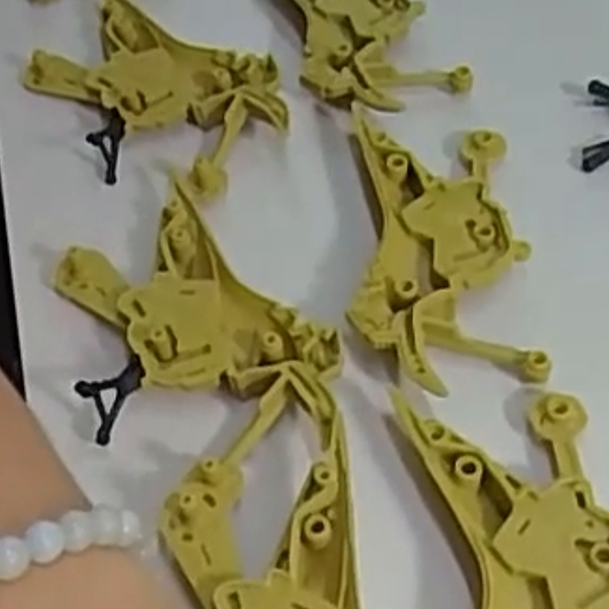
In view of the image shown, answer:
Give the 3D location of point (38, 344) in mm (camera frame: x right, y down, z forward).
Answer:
(-76, 11, 322)

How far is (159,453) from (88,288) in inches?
2.19

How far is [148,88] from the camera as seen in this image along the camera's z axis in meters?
0.371

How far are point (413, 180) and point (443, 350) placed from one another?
5.8cm

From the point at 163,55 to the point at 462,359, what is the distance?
15.5 cm

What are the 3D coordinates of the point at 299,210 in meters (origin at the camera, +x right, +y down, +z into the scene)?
(-0.001, -0.029, 0.340)

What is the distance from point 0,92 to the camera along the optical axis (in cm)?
39.6

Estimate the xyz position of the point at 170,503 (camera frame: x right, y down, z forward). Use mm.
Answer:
(-32, 48, 276)

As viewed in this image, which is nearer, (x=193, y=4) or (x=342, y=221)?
(x=342, y=221)

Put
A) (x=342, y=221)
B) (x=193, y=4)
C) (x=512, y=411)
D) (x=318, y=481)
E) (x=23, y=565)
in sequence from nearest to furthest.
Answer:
(x=23, y=565) → (x=318, y=481) → (x=512, y=411) → (x=342, y=221) → (x=193, y=4)

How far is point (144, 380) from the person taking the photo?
0.984ft

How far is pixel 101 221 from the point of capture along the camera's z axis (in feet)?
1.143

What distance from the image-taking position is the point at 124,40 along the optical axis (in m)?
0.391

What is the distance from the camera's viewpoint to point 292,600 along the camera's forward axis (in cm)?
25.8

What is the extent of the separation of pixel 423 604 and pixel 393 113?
15.7cm

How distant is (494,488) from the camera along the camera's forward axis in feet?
0.908

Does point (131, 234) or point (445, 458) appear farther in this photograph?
point (131, 234)

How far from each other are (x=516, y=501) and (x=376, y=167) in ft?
0.382

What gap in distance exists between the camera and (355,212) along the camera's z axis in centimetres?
33.6

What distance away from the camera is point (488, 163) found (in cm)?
34.6

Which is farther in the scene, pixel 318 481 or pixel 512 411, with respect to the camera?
pixel 512 411

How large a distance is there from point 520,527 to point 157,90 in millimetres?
187

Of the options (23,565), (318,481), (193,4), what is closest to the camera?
(23,565)
